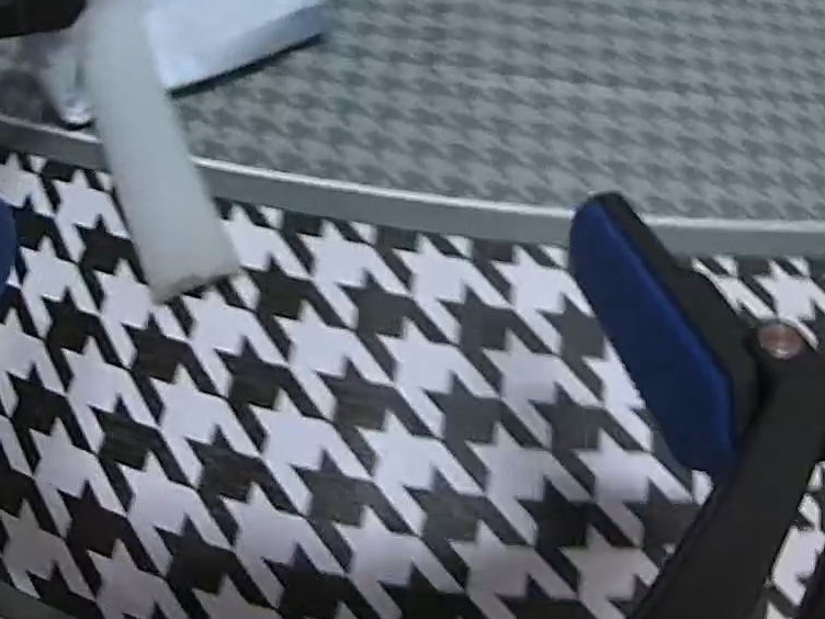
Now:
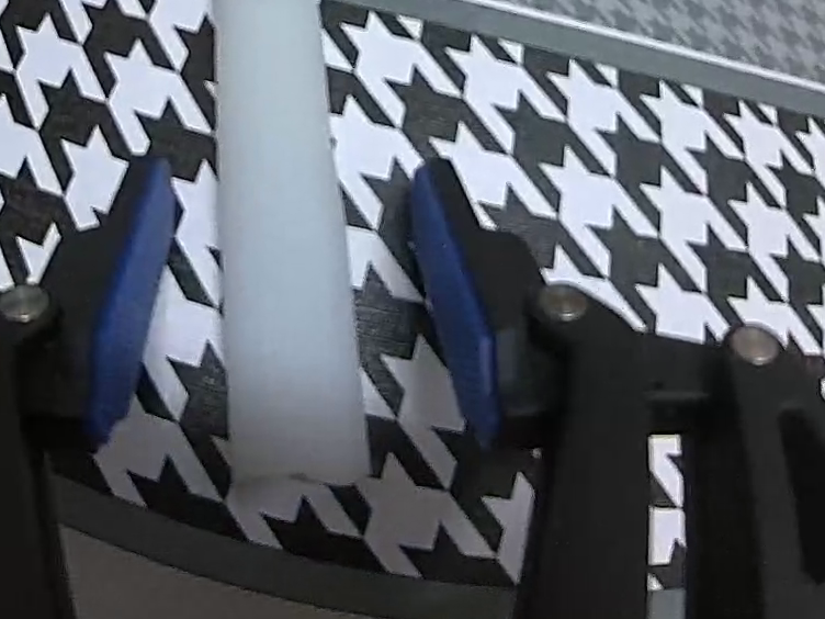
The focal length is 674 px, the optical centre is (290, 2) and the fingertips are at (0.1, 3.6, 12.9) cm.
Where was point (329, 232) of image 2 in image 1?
[396, 443]
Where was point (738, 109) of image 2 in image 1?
[769, 268]
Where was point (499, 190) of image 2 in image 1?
[548, 388]
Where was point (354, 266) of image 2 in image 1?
[420, 469]
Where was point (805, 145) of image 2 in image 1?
out of view
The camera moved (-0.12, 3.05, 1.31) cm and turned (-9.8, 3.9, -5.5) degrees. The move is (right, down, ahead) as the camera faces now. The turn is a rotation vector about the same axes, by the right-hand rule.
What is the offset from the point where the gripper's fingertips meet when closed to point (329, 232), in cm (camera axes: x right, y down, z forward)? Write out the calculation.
Match in image 1: (396, 443)
Lens distortion: too large to triangulate
Estimated depth ~ 11.4 cm
Right of the camera ~ 0.7 cm
Down from the camera ~ 4.1 cm
From the fingertips = (right, down, depth) - fingertips = (0.7, 4.1, 11.4) - (0.1, 3.6, 12.9) = (0.6, 0.5, -1.5) cm
If I closed now, would that point be between the fingertips? yes
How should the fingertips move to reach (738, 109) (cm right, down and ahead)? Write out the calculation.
Match in image 1: (769, 268)
Lens distortion: too large to triangulate
Estimated depth ~ 13.9 cm
Right of the camera ~ 11.2 cm
Down from the camera ~ 2.7 cm
From the fingertips = (right, down, depth) - fingertips = (11.2, 2.7, 13.9) - (0.1, 3.6, 12.9) = (11.1, -0.9, 1.0) cm
If I closed now, would that point be between the fingertips? no
